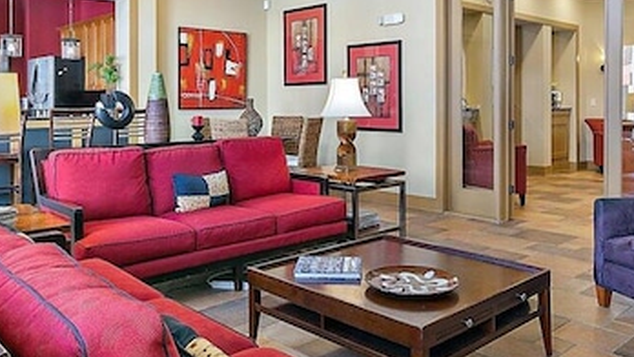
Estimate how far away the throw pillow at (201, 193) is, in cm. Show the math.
Edge pixels: (173, 191), (230, 191)
True size: about 37.8 cm
Size in the image = 230 - 173 = 57 px
Focal length: about 590 px
Depth = focal length * true size / size in the image = 590 * 37.8 / 57 = 391.3 cm
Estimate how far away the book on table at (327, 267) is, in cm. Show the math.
Edge pixels: (293, 269), (362, 269)
True size: about 30.5 cm
Size in the image = 362 - 293 = 69 px
Depth = focal length * true size / size in the image = 590 * 30.5 / 69 = 260.8 cm
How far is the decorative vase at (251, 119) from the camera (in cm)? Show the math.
Edge pixels: (244, 100), (258, 135)
True size: about 33.3 cm
Size in the image = sqrt((258 - 244)^2 + (135 - 100)^2) = 38 px
Depth = focal length * true size / size in the image = 590 * 33.3 / 38 = 517.0 cm
